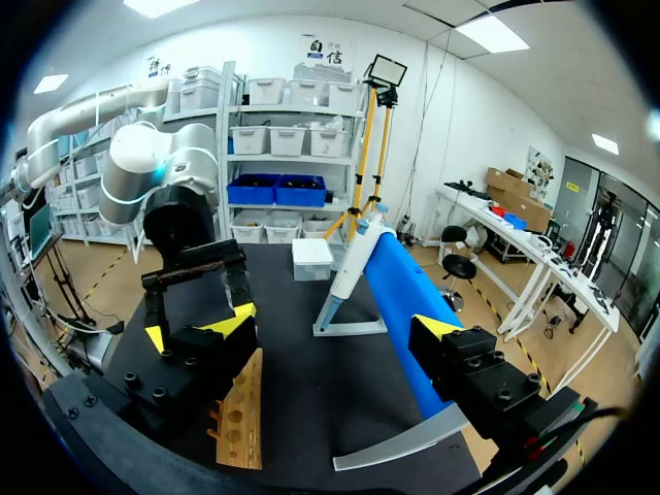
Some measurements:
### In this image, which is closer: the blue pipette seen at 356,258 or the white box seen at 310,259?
It looks like the blue pipette is nearer.

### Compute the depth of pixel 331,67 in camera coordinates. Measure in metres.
Maybe 1.731 metres.

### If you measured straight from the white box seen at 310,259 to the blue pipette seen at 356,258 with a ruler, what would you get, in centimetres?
They're about 30.9 centimetres apart.

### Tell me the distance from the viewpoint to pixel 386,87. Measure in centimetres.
135.5 centimetres.

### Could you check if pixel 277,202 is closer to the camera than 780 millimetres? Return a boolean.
false

